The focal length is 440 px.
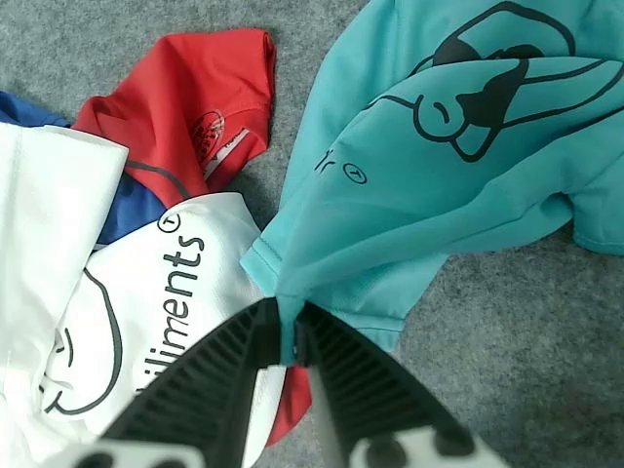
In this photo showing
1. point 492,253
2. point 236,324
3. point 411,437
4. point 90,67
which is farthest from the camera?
point 90,67

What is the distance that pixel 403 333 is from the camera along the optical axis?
0.252 meters

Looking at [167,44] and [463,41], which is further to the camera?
[167,44]

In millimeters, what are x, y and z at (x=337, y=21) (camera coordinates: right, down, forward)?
(16, -124, 258)

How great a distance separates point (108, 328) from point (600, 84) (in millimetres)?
254

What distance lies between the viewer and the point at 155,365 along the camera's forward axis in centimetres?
23.0

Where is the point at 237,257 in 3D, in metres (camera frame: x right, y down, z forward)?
(-0.038, 0.012, 0.226)

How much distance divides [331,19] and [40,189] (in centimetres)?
18.1

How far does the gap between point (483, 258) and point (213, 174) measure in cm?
16.1

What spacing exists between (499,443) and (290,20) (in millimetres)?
269

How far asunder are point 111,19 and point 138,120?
0.092 meters

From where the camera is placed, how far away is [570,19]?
0.214 meters

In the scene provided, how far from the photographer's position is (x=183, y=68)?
0.254 m

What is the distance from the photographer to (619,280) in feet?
0.753

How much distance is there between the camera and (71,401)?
22.3 centimetres

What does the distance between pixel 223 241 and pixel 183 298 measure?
0.034m

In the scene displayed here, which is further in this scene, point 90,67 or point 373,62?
point 90,67

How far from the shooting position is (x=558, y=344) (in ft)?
0.775

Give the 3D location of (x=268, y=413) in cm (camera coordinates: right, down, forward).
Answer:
(-2.2, 9.3, 22.9)

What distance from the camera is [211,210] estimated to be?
225 millimetres

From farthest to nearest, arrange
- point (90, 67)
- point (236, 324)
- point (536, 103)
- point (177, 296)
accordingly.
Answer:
point (90, 67), point (177, 296), point (536, 103), point (236, 324)

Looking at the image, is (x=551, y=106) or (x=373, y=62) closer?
(x=551, y=106)

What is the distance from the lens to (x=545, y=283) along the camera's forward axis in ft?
0.778
